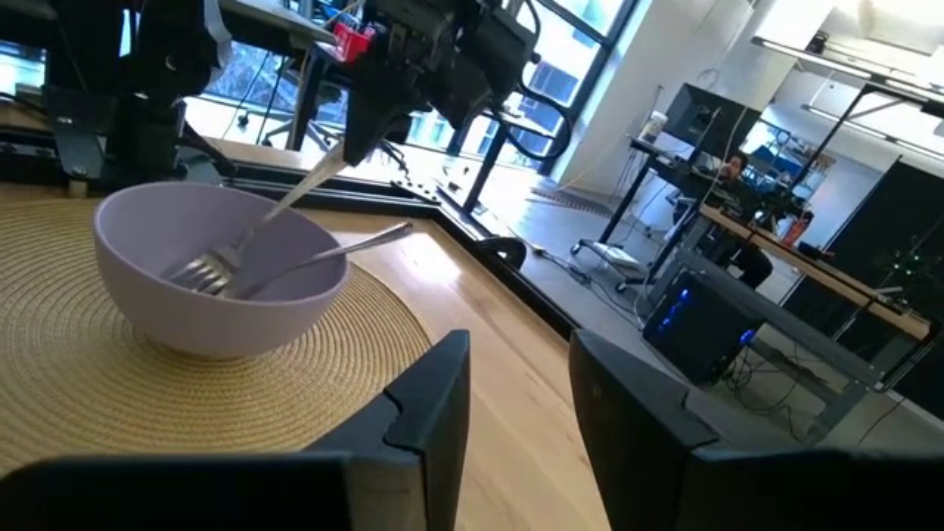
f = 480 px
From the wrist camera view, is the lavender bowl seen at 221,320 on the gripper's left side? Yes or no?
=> Yes.
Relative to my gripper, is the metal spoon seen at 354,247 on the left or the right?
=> Left.
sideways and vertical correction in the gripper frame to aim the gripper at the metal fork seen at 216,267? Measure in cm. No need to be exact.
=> 21 cm left, 7 cm down.
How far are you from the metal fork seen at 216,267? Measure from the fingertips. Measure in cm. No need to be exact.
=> 33 cm.
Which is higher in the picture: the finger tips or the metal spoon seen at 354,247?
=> The metal spoon seen at 354,247.
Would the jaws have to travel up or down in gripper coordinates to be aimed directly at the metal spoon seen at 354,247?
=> Down.
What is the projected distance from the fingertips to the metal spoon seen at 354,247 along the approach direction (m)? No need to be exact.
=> 0.24 m.
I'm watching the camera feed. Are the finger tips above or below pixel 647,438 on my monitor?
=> Above.
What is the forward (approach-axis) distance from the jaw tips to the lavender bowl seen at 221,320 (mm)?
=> 138 mm.
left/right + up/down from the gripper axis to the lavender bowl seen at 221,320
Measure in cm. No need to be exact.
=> 15 cm left, 6 cm down.
